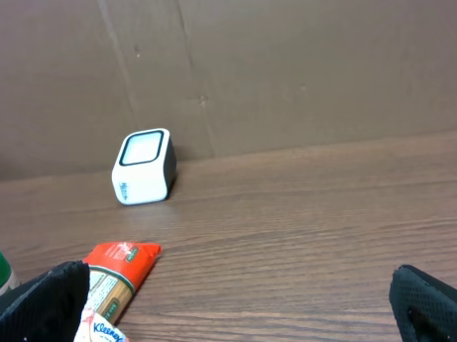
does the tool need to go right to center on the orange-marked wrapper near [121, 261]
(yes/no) No.
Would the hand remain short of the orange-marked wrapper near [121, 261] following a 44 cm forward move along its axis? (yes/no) No.
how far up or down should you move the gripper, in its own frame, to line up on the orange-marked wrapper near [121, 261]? 17.8 cm down.
